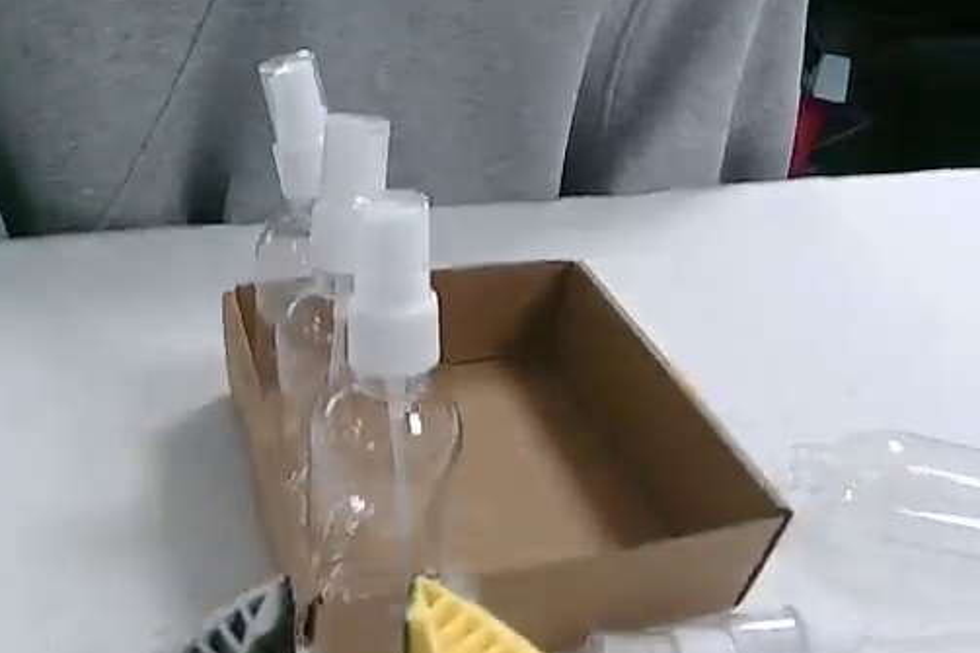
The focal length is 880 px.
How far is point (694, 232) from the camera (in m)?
0.49
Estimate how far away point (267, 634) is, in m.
0.11
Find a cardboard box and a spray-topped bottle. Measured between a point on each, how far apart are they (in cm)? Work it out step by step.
Cardboard box: pixel (606, 509), depth: about 33.6 cm
Spray-topped bottle: pixel (291, 76), depth: about 26.7 cm
Difference in the image plane: about 18.0 cm
Depth difference = 33.6 - 26.7 = 6.9 cm
Total distance = sqrt(difference in the image plane^2 + depth difference^2) = sqrt(18.0^2 + 6.9^2) = 19.3 cm
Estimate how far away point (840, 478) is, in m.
0.35
